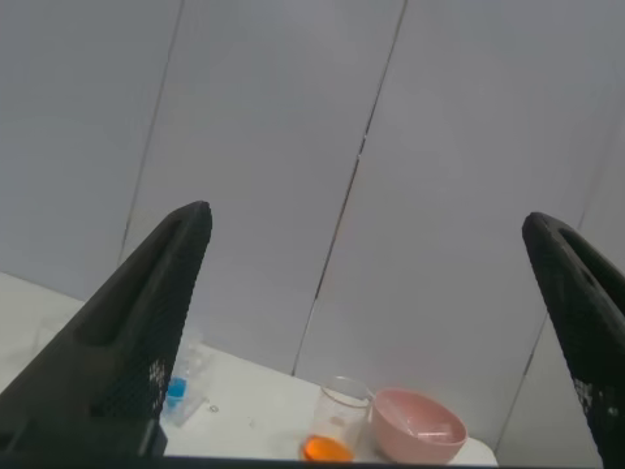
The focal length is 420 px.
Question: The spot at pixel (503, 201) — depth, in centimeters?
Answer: Approx. 71.8 centimeters.

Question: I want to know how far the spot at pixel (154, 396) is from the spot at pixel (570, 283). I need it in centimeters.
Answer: Approx. 9.0 centimeters.

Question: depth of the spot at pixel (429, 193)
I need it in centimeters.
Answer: Approx. 73.9 centimeters.

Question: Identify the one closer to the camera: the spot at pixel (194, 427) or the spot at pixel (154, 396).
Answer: The spot at pixel (154, 396).

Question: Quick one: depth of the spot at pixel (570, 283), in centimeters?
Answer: Approx. 9.0 centimeters.

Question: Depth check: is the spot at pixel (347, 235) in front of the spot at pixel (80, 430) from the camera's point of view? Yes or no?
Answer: No.

